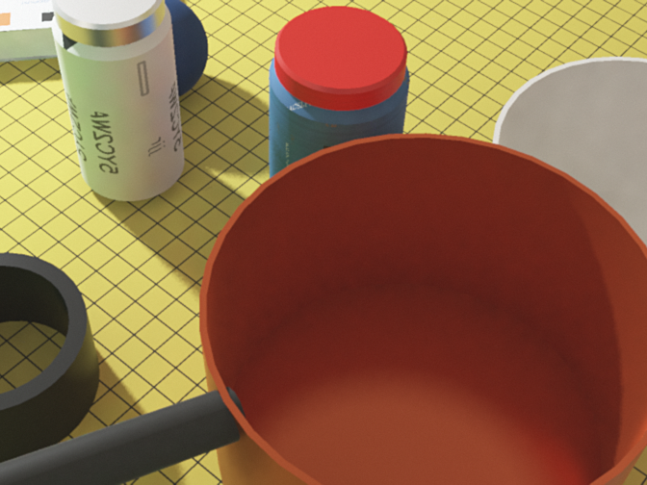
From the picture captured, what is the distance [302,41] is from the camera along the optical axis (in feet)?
1.793

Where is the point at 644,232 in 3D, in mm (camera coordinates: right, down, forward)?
(187, -6, 624)

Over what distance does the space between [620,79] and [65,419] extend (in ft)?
1.212

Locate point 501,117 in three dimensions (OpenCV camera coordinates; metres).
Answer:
(0.098, -0.069, 0.592)

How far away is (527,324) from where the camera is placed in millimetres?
578

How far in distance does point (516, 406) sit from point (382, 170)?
13.9 centimetres

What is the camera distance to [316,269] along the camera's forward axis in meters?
0.563

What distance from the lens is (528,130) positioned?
2.050 ft

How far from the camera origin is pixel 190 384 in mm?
553

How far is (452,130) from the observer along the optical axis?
26.67 inches

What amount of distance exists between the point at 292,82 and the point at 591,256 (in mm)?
169

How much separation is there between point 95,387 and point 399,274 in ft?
0.564

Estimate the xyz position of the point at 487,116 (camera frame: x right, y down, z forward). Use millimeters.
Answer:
(105, -80, 686)

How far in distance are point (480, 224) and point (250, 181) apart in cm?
15.9

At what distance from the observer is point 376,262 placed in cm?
57.8

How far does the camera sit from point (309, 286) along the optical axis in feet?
1.870

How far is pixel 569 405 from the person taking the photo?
1.797 feet
